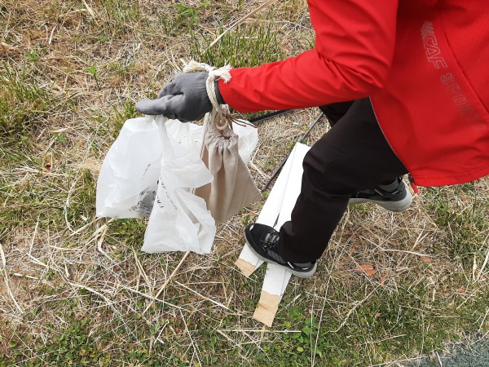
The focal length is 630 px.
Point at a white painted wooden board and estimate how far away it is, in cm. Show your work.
Position in the image: (275, 219)
Opposite edges: (259, 320), (298, 143)
Size in pixels = √((298 - 259)² + (320 - 143)²) = 181 px
Actual size ≈ 66.1 cm
Depth = focal length × actual size / size in pixels = 630 × 66.1 / 181 = 230.1 cm
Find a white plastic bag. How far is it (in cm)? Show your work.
Position in the image: (177, 201)
Opposite edges: (164, 117), (182, 249)
Size in pixels = √((182 - 164)² + (249 - 117)²) = 133 px
Actual size ≈ 39.6 cm
Depth = focal length × actual size / size in pixels = 630 × 39.6 / 133 = 187.6 cm
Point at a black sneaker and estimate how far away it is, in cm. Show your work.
Position in the image: (269, 249)
Opposite edges: (246, 228), (311, 276)
Size in pixels = √((311 - 246)² + (276 - 228)²) = 81 px
Actual size ≈ 27.4 cm
Depth = focal length × actual size / size in pixels = 630 × 27.4 / 81 = 213.1 cm
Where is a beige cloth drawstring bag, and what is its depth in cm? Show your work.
Position in the image: (222, 156)
Opposite edges: (206, 64), (231, 216)
Size in pixels = √((231 - 206)² + (216 - 64)²) = 154 px
Actual size ≈ 46.2 cm
Depth = focal length × actual size / size in pixels = 630 × 46.2 / 154 = 189.0 cm
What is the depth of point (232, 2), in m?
2.78
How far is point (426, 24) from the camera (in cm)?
144.3
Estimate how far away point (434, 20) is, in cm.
143.1
